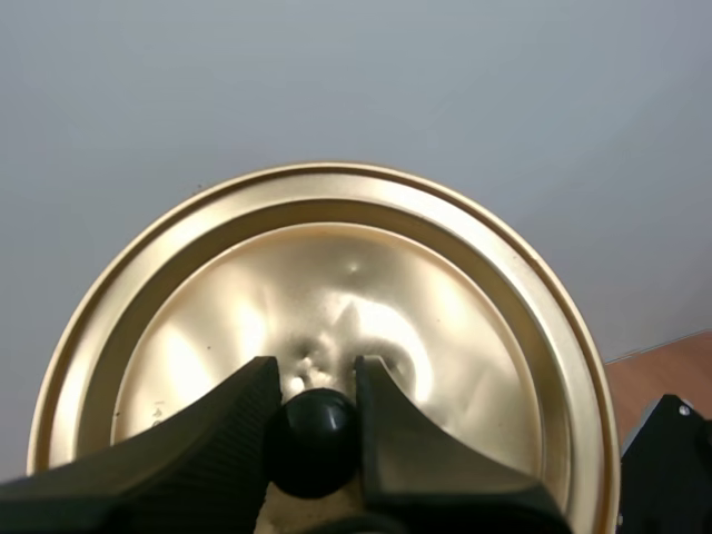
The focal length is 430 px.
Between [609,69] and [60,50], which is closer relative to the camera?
[60,50]

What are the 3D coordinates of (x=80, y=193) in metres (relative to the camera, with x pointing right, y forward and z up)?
(-0.181, 0.274, 0.047)

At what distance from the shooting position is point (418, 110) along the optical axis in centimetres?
31.3

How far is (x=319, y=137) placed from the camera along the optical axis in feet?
0.990

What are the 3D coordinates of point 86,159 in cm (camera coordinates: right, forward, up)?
(-17.2, 26.5, 6.6)

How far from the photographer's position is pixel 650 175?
42.0cm

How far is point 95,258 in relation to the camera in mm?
299

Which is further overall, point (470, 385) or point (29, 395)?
point (29, 395)

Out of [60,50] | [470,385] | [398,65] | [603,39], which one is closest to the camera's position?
[470,385]

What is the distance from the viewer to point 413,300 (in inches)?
5.70

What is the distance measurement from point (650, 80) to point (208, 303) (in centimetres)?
39.9

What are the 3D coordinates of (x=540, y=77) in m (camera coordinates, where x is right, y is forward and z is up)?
(0.134, 0.327, 0.144)

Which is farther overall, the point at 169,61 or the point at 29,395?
the point at 29,395

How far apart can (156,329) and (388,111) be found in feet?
0.743

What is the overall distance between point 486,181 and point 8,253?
0.352 m

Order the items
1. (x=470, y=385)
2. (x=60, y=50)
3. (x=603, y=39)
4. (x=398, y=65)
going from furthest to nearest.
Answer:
1. (x=603, y=39)
2. (x=398, y=65)
3. (x=60, y=50)
4. (x=470, y=385)

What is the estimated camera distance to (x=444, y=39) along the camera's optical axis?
0.950 feet

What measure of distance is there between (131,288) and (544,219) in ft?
1.215

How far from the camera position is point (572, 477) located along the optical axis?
12.5 centimetres

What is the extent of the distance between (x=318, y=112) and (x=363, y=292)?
0.613 ft

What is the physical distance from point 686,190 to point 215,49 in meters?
0.473

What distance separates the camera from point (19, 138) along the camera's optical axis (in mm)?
248

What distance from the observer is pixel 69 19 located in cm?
22.7
